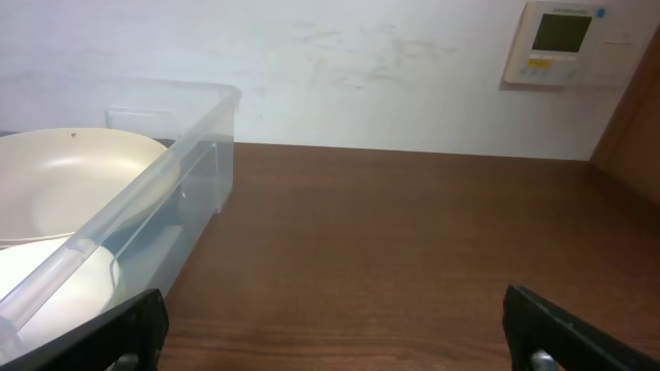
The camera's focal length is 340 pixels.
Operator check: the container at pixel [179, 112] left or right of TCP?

Left

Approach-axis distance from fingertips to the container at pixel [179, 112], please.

36 cm

